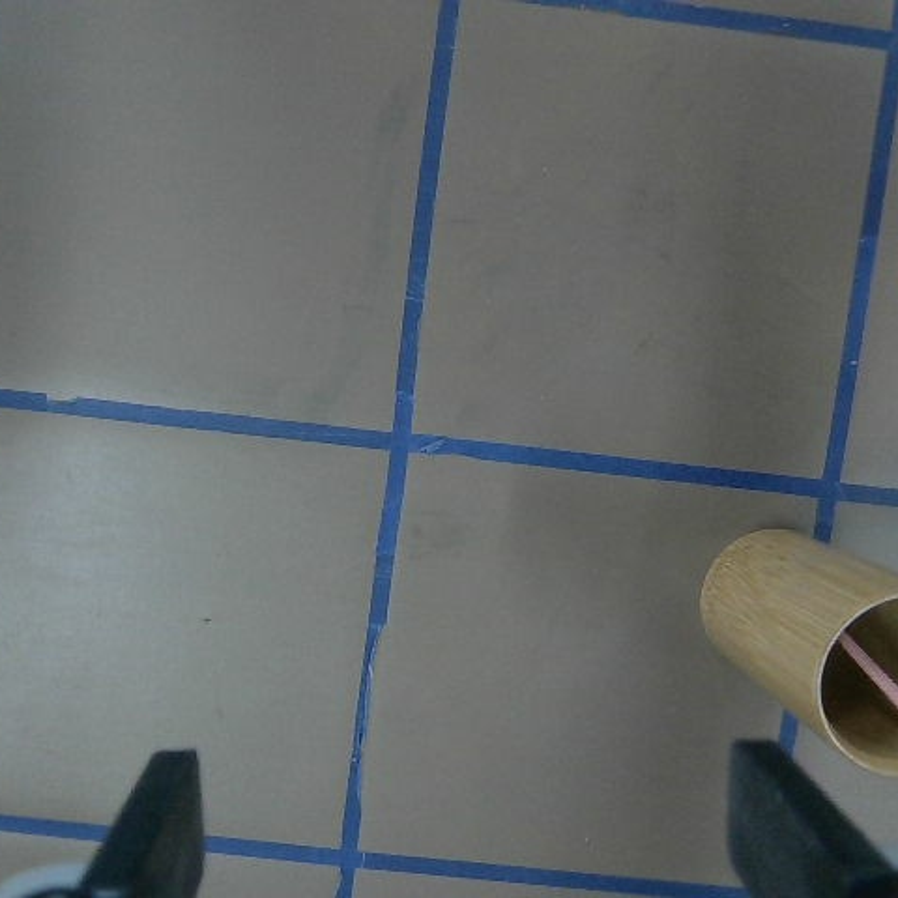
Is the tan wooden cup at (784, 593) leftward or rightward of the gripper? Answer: right
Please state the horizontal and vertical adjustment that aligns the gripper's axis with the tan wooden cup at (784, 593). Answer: 0.168 m to the right, 0.036 m down
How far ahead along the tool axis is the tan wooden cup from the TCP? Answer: 0.241 m
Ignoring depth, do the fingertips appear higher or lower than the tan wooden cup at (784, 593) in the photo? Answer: lower
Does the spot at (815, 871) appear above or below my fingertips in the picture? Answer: below
